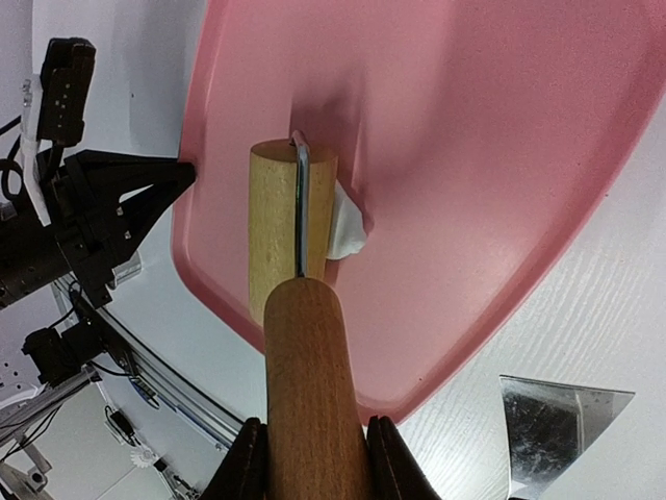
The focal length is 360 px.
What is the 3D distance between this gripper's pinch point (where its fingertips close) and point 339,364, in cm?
2.0

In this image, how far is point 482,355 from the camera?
0.18 meters

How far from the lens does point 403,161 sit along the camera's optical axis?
16.2cm

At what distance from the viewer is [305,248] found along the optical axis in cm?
14.6

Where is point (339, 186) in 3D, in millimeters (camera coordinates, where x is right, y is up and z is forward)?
(7, 31, 170)

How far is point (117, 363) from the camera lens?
1.632 ft

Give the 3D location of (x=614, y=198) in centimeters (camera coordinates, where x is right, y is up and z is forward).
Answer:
(12.2, 2.2, 11.6)

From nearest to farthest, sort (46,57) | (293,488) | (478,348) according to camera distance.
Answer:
1. (293,488)
2. (46,57)
3. (478,348)

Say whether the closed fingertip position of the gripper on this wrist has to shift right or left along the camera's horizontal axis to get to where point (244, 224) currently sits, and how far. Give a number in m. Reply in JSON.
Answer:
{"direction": "left", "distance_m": 0.057}

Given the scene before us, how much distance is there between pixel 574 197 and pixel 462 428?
165mm

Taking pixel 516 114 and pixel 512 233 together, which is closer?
pixel 516 114

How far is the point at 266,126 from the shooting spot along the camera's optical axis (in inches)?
7.66

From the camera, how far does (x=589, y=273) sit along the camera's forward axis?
13.4cm

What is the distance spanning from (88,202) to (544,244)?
0.23 meters

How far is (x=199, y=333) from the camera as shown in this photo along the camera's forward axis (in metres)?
0.34

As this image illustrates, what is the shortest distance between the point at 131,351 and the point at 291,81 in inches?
18.09

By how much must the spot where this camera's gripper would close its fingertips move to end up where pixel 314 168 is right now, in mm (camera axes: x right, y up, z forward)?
(-7, 86, 55)

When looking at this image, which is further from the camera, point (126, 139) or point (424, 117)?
point (126, 139)

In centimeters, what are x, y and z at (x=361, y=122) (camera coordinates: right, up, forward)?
(1.7, 6.2, 16.5)

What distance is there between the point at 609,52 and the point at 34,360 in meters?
0.64

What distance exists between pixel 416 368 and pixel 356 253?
8.1 cm

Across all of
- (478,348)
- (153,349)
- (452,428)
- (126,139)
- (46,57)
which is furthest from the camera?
(153,349)

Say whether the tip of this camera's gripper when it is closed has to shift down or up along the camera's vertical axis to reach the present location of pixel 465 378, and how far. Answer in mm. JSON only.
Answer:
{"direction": "down", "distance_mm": 25}

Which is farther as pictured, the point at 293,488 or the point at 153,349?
the point at 153,349

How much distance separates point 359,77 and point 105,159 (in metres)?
0.16

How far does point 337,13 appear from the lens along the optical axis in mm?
146

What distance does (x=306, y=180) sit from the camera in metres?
0.14
